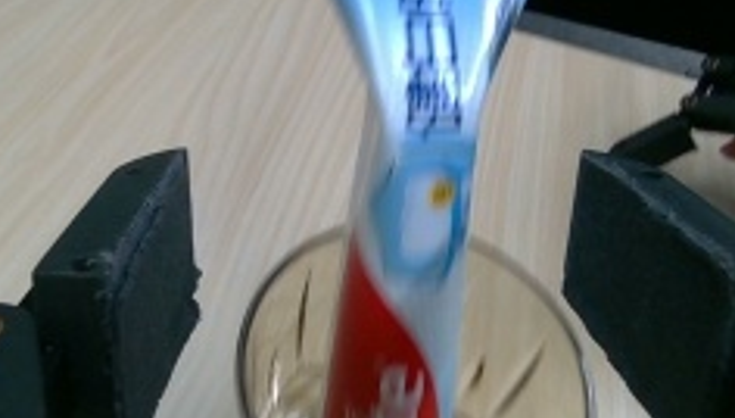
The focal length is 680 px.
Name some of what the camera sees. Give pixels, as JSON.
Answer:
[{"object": "clear glass", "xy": [534, 400]}]

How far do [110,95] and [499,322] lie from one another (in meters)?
0.241

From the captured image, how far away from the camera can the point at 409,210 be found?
0.359 feet

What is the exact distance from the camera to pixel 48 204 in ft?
0.925

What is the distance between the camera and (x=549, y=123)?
0.368 meters

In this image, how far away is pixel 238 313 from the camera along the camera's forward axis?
0.867ft

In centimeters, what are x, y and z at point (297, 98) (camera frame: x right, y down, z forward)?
(-3.7, -5.8, 35.0)

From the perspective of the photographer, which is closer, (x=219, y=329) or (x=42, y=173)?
(x=219, y=329)

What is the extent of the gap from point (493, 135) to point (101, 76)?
0.206 metres

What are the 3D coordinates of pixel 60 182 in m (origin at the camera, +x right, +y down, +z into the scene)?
(-0.136, -0.012, 0.290)

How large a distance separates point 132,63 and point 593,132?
0.249 m

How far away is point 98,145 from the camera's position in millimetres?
308

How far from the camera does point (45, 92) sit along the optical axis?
0.324 m

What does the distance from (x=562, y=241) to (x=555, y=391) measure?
164 mm

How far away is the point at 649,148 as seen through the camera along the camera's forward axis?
1.071ft

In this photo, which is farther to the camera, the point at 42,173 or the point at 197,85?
the point at 197,85

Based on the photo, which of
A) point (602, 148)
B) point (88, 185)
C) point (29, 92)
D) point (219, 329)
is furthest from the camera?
point (602, 148)

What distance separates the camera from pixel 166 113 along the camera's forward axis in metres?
0.328
